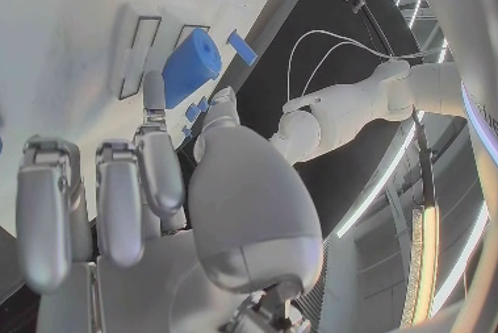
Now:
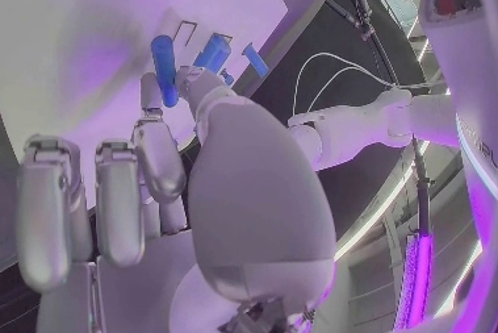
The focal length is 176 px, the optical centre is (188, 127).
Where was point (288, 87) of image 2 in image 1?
[280, 71]
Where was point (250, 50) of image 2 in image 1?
[235, 38]
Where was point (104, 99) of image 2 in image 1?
[66, 123]
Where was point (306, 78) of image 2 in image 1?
[299, 59]
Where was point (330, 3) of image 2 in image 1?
out of view
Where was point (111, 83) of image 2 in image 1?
[69, 105]
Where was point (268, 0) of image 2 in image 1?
out of view
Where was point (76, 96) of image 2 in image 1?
[32, 128]
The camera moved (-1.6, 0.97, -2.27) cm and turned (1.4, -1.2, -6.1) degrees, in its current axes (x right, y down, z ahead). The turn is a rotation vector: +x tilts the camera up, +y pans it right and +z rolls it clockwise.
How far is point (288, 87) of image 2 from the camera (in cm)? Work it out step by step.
Match in image 1: (280, 71)
Lens distortion: too large to triangulate
Depth by eye ≈ 65.8 cm
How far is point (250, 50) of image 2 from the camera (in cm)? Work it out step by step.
Match in image 1: (235, 38)
Lens distortion: too large to triangulate
Depth by eye ≈ 24.4 cm
